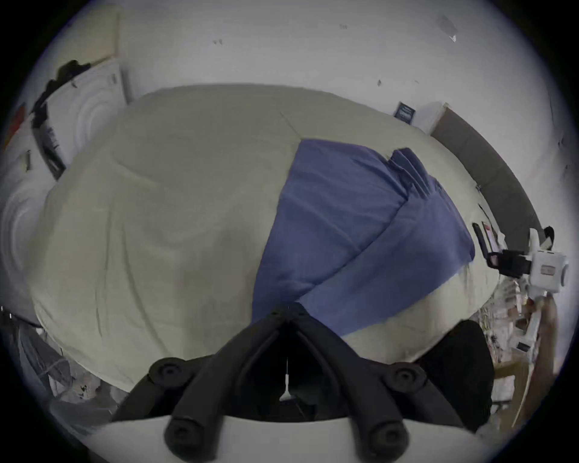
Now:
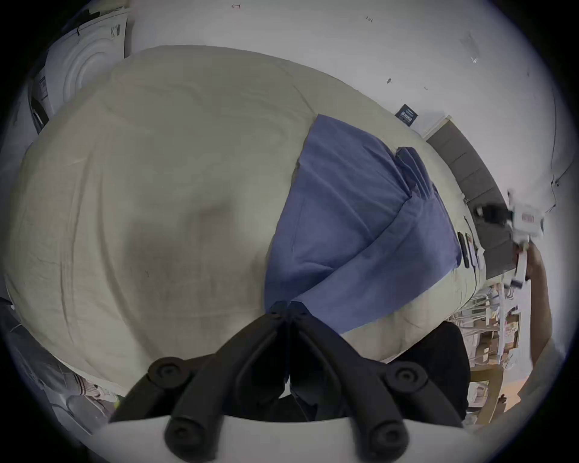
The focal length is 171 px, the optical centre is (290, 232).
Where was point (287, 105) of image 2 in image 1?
[273, 135]
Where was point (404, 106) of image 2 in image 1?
[400, 104]
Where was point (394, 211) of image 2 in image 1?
[387, 218]
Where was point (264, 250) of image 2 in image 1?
[252, 273]
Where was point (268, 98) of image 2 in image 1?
[255, 132]
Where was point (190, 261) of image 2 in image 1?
[195, 285]
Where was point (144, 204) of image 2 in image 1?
[158, 243]
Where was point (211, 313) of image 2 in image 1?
[211, 325]
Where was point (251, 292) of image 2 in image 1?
[242, 308]
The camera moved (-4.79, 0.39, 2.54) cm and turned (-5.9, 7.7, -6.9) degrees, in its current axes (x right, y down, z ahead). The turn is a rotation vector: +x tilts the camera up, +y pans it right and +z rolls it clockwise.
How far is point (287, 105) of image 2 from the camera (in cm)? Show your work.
Match in image 1: (273, 135)
Lens distortion: too large to triangulate
Depth ~ 28.9 cm
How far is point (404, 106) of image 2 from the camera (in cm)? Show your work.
Match in image 1: (400, 104)
Lens distortion: too large to triangulate
Depth ~ 81.2 cm
